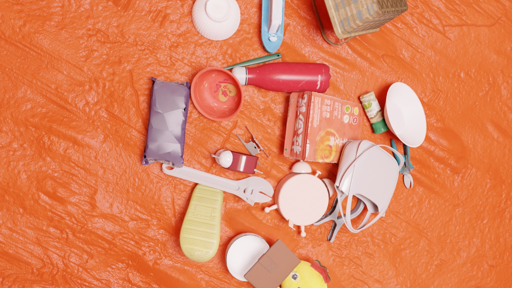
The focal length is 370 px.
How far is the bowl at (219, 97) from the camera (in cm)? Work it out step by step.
Edge pixels: (217, 67), (217, 121)
Actual size across the view ≈ 12.7 cm
Size in pixels = 121 − 67 = 54 px
Distance = focal length × actual size / size in pixels = 370 × 12.7 / 54 = 87.0 cm
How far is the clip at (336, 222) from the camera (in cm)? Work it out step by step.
Edge pixels: (363, 202), (327, 239)
Actual size across the view ≈ 13.7 cm
Size in pixels = √((363 − 327)² + (239 − 202)²) = 52 px
Distance = focal length × actual size / size in pixels = 370 × 13.7 / 52 = 97.5 cm
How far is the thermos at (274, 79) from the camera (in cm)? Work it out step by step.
Edge pixels: (232, 74), (330, 75)
Actual size across the view ≈ 23.9 cm
Size in pixels = √((330 − 232)² + (75 − 74)²) = 98 px
Distance = focal length × actual size / size in pixels = 370 × 23.9 / 98 = 90.2 cm
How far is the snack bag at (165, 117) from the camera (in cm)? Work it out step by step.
Edge pixels: (172, 81), (162, 162)
Actual size across the view ≈ 19.0 cm
Size in pixels = √((172 − 162)² + (162 − 81)²) = 82 px
Distance = focal length × actual size / size in pixels = 370 × 19.0 / 82 = 85.7 cm
